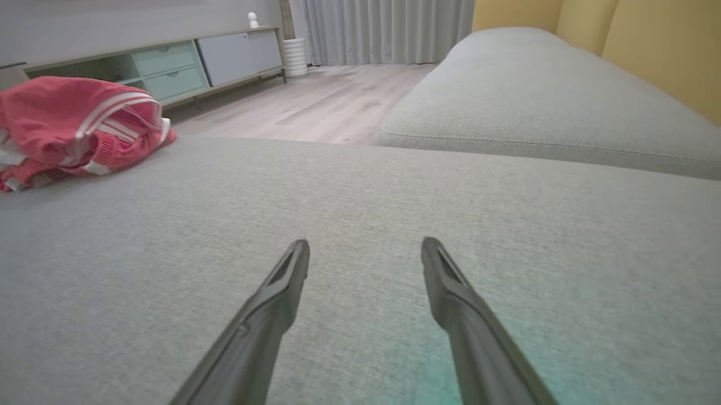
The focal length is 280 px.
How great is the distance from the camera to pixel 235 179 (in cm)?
25.4

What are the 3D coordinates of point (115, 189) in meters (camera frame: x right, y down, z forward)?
(-0.241, -0.035, 0.264)

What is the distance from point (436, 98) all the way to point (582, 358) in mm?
512

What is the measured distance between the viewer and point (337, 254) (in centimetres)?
15.8

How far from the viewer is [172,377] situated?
0.367ft

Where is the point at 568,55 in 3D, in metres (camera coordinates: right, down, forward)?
(0.624, -0.510, 0.806)

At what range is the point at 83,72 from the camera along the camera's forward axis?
1586 millimetres

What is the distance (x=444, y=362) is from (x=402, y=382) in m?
0.02

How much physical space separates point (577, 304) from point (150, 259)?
9.32 inches

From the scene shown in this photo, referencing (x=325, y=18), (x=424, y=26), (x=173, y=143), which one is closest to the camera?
(x=173, y=143)

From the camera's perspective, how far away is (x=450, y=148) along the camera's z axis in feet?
1.45

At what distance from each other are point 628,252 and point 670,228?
0.05 m

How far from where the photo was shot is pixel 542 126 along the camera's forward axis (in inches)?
15.82

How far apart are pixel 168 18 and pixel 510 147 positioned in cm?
275.9

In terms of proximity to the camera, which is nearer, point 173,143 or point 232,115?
point 173,143

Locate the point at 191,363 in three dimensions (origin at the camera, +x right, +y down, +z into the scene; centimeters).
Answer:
(-7.3, 5.9, 11.6)

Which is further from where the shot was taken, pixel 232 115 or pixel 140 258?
pixel 232 115

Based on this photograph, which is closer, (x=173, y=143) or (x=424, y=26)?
(x=173, y=143)

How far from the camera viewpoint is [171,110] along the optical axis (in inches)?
89.50

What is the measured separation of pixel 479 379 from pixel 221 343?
0.06 metres

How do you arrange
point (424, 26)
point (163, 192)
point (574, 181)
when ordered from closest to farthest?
point (574, 181) < point (163, 192) < point (424, 26)

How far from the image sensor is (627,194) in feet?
0.65

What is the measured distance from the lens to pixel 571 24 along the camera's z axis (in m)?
1.55
